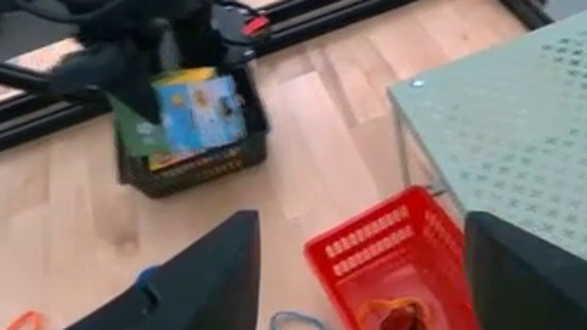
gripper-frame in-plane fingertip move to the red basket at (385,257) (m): 0.048 right; 0.210 down
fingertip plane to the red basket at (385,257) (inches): 12.8
